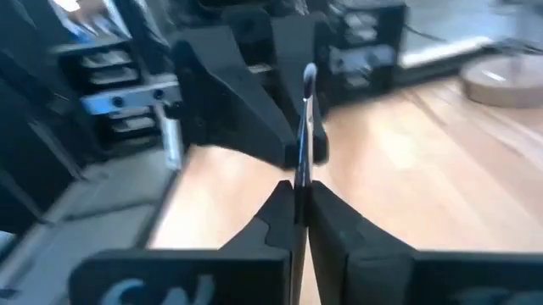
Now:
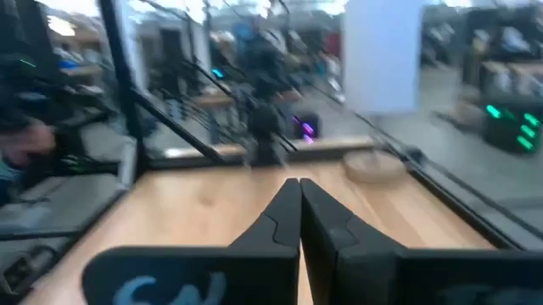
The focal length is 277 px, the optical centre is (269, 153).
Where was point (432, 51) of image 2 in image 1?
out of view
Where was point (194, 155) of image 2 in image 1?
hidden
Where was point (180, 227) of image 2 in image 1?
hidden
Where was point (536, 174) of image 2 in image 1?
out of view
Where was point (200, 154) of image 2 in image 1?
hidden
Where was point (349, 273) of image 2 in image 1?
on the gripper
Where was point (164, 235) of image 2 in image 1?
hidden
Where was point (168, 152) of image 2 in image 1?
hidden
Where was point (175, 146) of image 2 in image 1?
hidden
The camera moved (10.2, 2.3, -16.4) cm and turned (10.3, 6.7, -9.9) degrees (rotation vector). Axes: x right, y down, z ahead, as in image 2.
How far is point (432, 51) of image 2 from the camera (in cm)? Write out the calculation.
Match in image 1: out of view, so can't triangulate
Depth ≈ 363.8 cm
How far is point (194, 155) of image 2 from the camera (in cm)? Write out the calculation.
Match in image 1: hidden, so can't triangulate
Depth ≈ 80.6 cm
